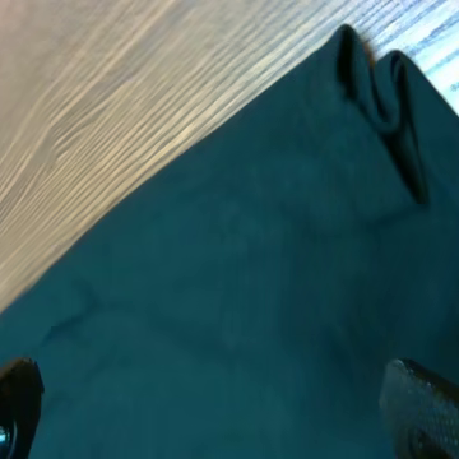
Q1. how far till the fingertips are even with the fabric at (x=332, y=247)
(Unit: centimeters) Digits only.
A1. 8.4

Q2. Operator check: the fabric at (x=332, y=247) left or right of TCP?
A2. right

